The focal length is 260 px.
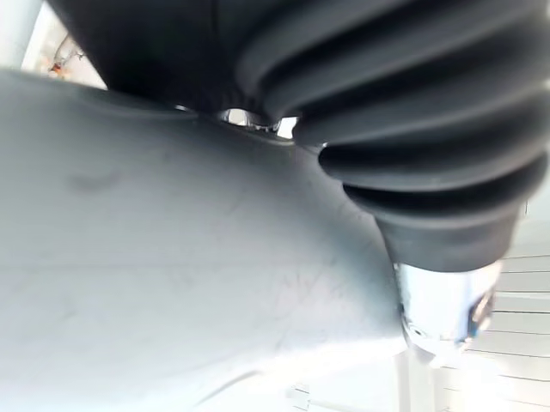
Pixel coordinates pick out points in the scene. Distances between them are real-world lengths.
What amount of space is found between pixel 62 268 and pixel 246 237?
4.1 cm

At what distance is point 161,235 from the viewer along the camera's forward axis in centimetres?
6.5

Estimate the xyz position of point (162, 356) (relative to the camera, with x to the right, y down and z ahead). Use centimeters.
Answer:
(-2.9, 3.5, 6.3)

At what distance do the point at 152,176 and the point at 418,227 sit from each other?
2.70 inches

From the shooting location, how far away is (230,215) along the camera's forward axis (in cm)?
7.3

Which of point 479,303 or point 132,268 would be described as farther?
point 479,303

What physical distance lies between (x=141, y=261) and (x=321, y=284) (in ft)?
0.176

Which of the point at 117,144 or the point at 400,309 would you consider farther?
the point at 400,309

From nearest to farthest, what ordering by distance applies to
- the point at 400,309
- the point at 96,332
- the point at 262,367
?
1. the point at 96,332
2. the point at 262,367
3. the point at 400,309

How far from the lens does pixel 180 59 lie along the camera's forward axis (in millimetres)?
61

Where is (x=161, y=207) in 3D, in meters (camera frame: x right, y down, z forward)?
(-0.030, -0.002, 0.066)

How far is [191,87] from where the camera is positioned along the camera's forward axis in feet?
0.224

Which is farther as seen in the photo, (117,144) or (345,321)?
(345,321)

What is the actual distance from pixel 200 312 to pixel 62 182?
44 mm

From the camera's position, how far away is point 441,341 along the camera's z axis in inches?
3.80

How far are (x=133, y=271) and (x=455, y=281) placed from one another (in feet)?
0.291

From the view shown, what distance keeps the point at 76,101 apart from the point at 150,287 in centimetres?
4.8

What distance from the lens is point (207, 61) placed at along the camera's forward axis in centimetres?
6.0

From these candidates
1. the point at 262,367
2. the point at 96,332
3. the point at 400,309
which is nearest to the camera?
the point at 96,332

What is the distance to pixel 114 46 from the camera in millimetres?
61

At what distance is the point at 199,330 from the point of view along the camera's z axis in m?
0.067

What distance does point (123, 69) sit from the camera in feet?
0.213

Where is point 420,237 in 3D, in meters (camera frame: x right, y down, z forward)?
(0.038, 0.006, 0.071)
